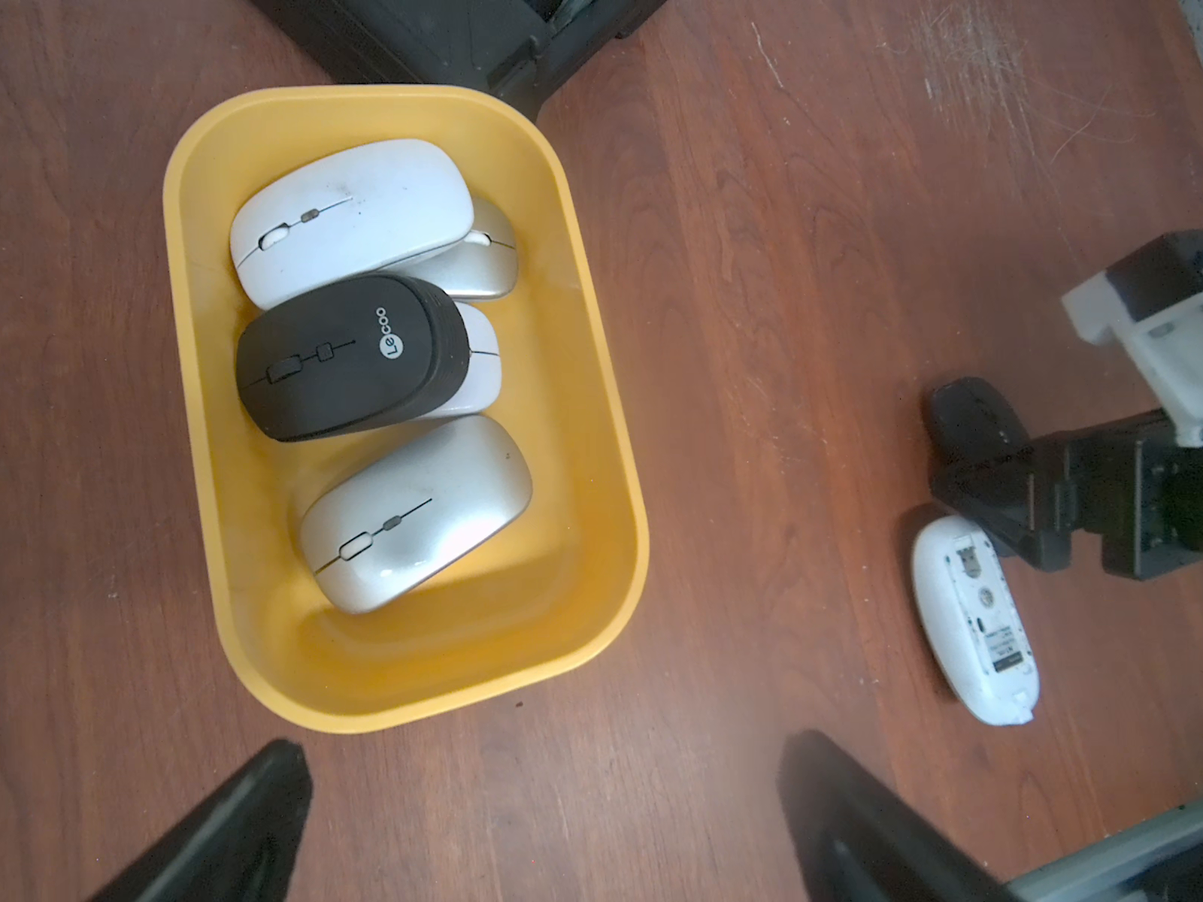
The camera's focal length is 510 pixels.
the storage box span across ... 6.5 inches
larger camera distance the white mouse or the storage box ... the white mouse
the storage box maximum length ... 9.8 inches
